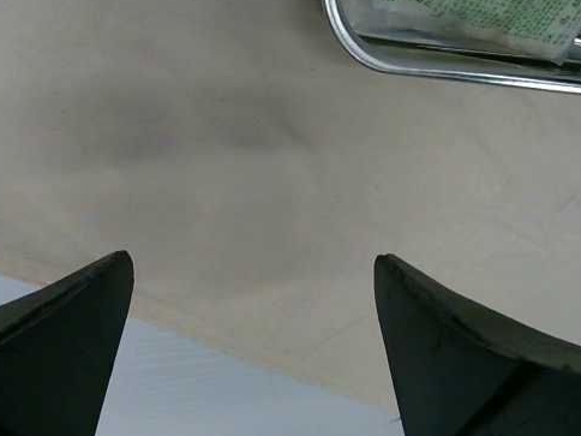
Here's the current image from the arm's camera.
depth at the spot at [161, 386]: 264 mm
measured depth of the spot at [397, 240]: 247 mm
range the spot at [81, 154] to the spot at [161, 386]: 140 mm
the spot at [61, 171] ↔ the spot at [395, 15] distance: 157 mm
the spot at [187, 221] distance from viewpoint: 221 mm
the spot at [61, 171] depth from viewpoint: 200 mm
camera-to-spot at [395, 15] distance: 195 mm
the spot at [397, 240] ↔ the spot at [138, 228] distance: 130 mm
